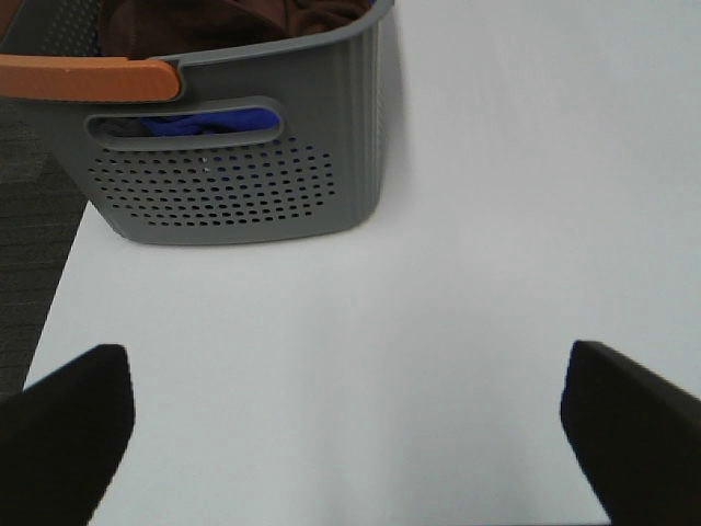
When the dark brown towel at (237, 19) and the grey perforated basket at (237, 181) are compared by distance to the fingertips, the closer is the grey perforated basket.
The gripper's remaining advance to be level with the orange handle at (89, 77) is 21 centimetres.
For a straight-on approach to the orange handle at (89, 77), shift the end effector 14 centimetres to the left and 5 centimetres up.
